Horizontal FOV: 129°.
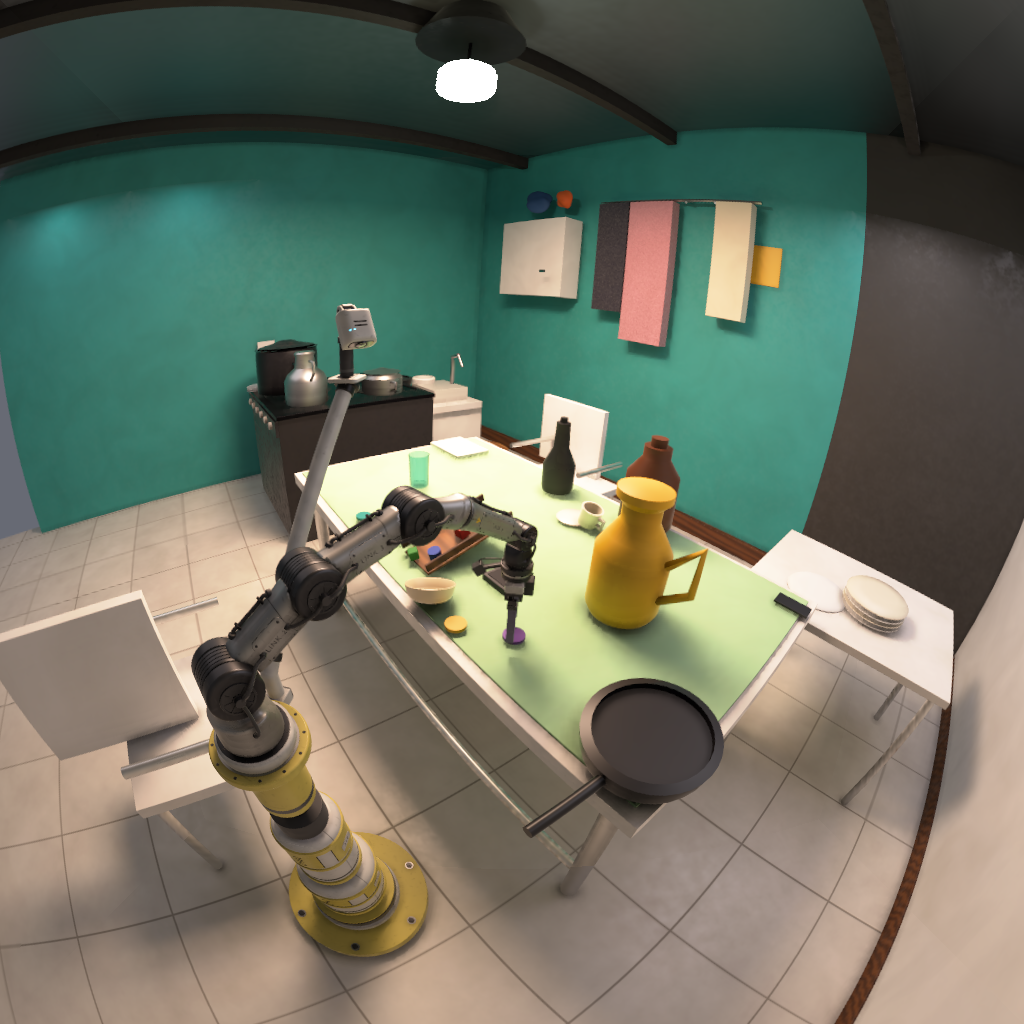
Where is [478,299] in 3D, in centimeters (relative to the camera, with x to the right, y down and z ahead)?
(-35.3, -224.0, 442.9)

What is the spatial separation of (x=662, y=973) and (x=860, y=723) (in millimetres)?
1489

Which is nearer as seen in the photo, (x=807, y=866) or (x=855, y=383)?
(x=807, y=866)

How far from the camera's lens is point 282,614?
526 mm

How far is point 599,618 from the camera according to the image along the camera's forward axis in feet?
3.587

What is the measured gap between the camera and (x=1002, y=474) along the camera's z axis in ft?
4.593

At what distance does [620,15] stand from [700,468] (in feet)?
9.265

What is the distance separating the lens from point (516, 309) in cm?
405.2

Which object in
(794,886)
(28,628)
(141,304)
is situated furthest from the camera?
(141,304)

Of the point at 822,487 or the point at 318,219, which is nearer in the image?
the point at 822,487

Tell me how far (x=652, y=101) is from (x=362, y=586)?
3.421 m

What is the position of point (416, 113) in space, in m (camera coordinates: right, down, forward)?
(-0.684, -2.855, 2.323)

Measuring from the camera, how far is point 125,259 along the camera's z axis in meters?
2.172

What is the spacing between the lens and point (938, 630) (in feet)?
3.793

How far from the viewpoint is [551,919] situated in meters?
0.946

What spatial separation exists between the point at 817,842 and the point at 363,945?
1538 millimetres

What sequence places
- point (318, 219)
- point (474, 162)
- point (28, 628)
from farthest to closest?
point (474, 162) → point (318, 219) → point (28, 628)

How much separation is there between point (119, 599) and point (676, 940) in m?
1.748

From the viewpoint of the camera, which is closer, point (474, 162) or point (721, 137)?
point (721, 137)

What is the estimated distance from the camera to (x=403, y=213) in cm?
350.9

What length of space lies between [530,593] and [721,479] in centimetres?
244.6

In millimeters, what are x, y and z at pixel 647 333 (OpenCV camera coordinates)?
(945, -1245, 2908)

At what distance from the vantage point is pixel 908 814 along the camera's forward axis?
1052mm
